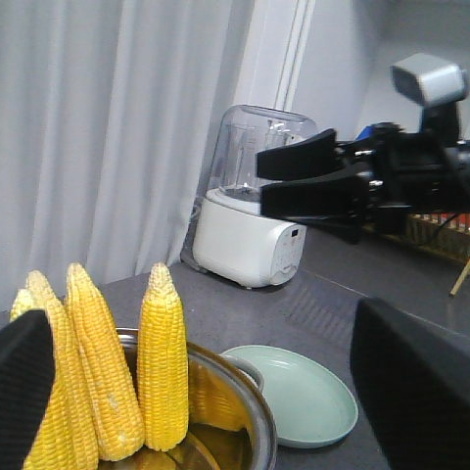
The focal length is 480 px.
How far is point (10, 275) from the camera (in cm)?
76.7
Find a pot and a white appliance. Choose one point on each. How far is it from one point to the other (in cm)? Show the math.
Pot: at (230, 436), depth ≈ 45.4 cm
White appliance: at (250, 249), depth ≈ 97.0 cm
Difference in the image plane ≈ 15.7 cm
Depth difference = 97.0 - 45.4 = 51.6 cm
Straight-line distance = √(difference in the image plane² + depth difference²) = √(15.7² + 51.6²) = 53.9 cm
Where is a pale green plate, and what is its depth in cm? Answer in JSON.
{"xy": [313, 406], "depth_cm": 66.0}
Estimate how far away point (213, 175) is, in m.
1.040
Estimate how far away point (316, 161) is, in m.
0.420
